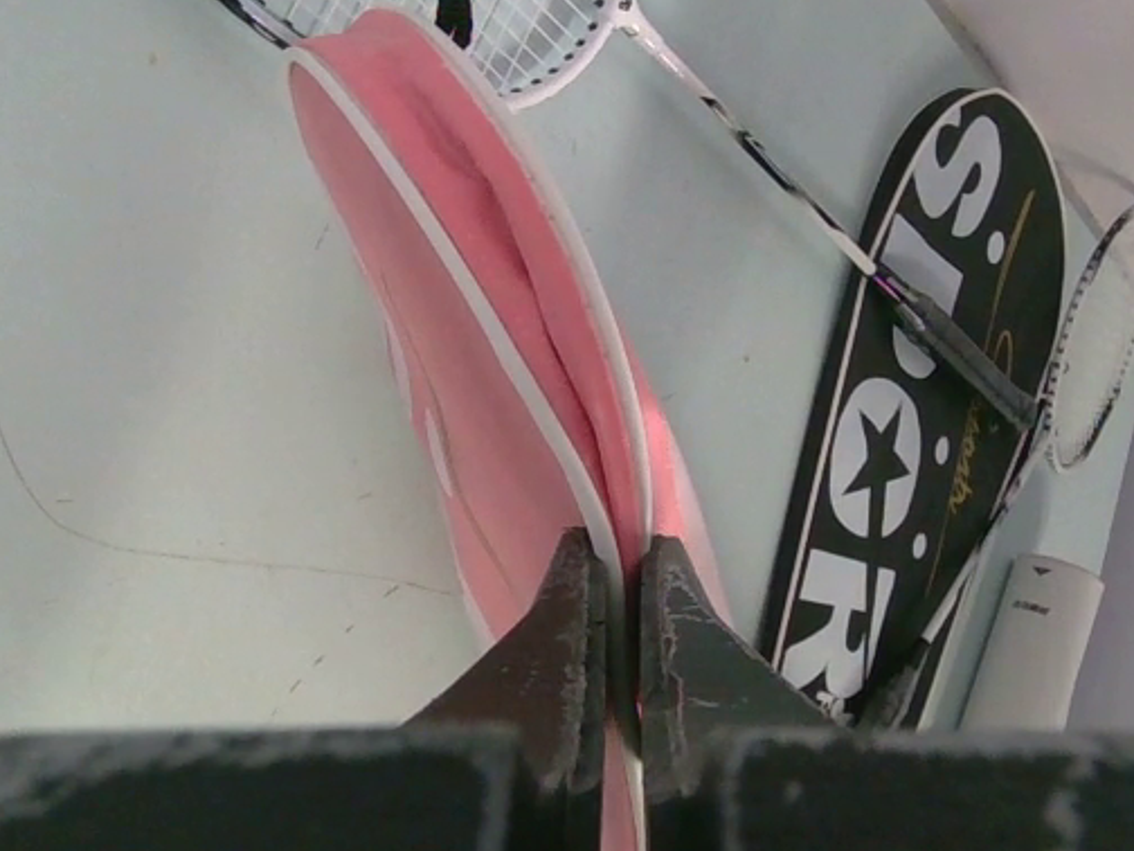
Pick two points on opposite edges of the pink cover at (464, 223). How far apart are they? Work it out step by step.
Actual span ≈ 7.8 cm
Edges: (390, 12), (572, 525)
Span in the image = √((572 - 390)² + (525 - 12)²) = 544 px
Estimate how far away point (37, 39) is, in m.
0.253
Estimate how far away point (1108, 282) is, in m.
0.785
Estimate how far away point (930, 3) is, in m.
0.572
